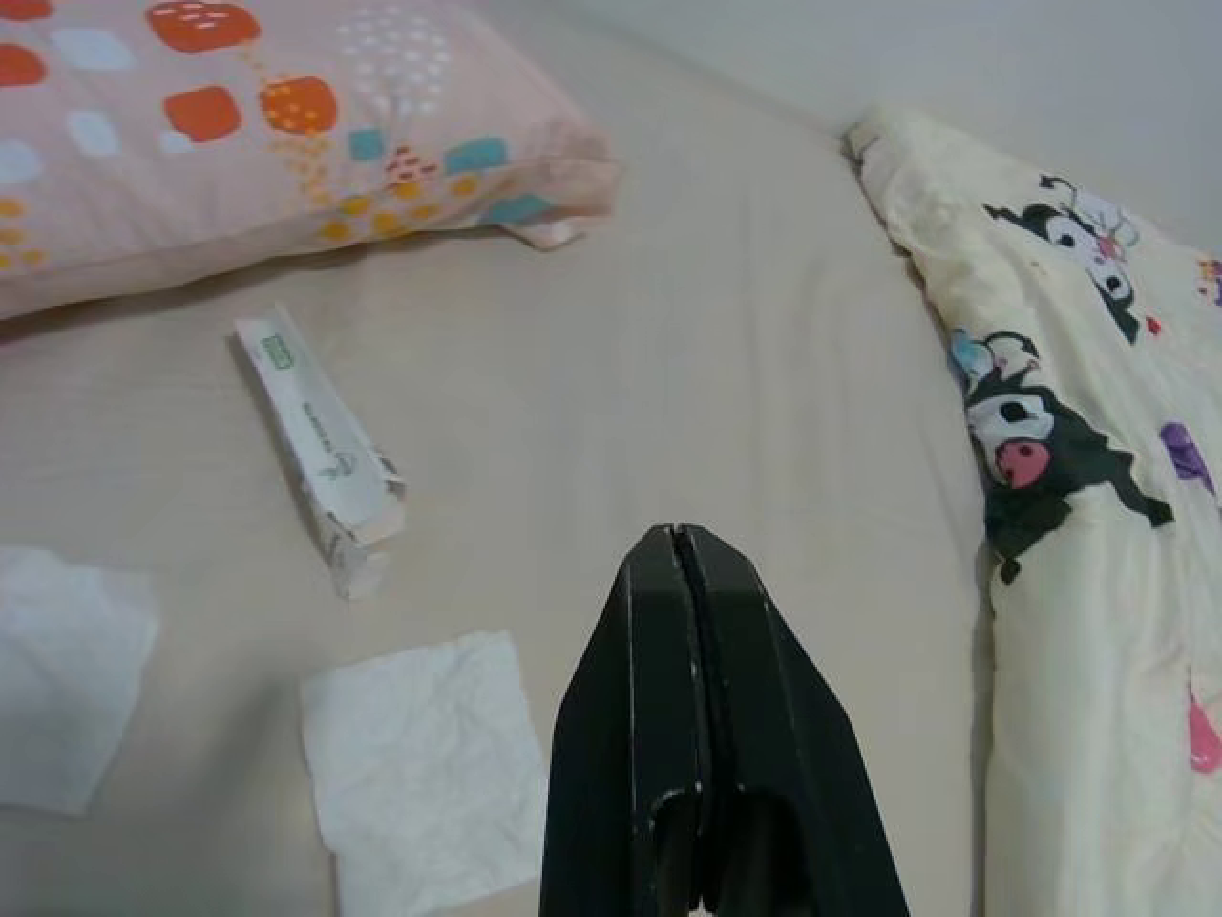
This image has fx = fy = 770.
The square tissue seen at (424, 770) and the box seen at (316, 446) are 153 millimetres apart.
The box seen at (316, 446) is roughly 37 millimetres across.
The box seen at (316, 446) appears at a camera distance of 356 millimetres.
